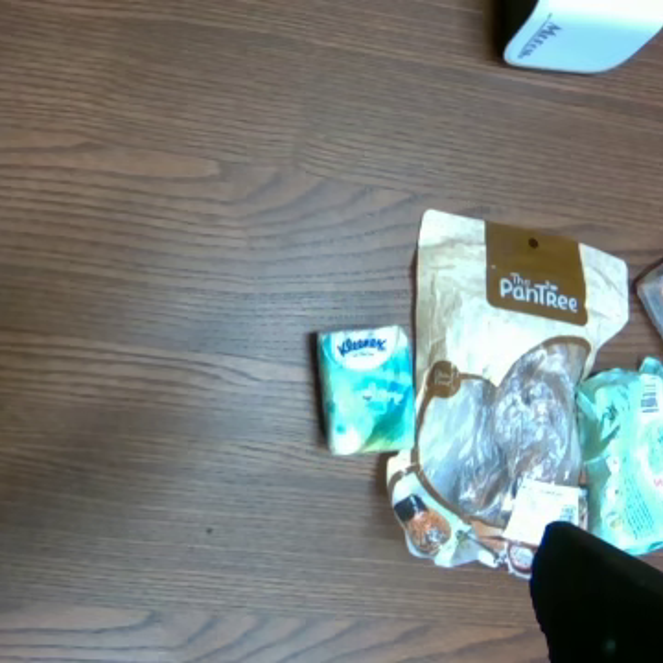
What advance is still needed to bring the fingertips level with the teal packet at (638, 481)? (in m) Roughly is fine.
0.24 m.
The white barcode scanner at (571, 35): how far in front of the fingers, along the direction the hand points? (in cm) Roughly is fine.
35 cm.
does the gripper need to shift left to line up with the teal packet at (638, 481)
Nope.
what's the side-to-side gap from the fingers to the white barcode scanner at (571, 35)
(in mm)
Right: 206 mm.
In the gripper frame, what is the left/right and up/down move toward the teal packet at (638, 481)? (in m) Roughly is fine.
Right: 0.26 m, down: 0.19 m.
